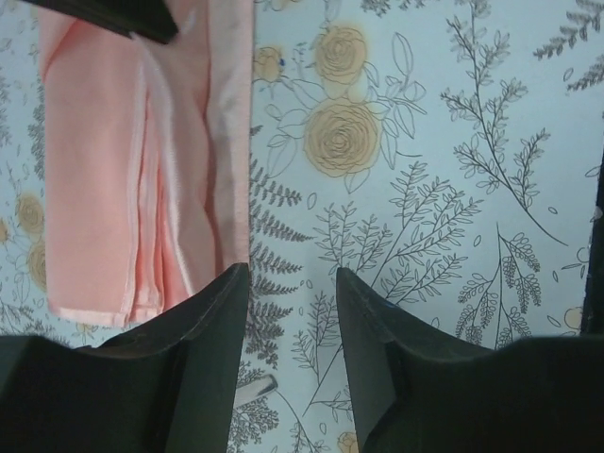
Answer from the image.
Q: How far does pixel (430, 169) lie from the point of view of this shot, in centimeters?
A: The camera is 17.9cm from pixel (430, 169).
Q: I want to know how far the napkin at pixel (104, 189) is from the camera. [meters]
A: Somewhere near 0.237m.
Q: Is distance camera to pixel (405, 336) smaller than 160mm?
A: Yep.
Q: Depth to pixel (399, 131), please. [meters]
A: Somewhere near 0.181m.
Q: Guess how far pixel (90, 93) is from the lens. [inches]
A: Close to 9.0in.
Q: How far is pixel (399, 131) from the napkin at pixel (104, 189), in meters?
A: Around 0.184m.
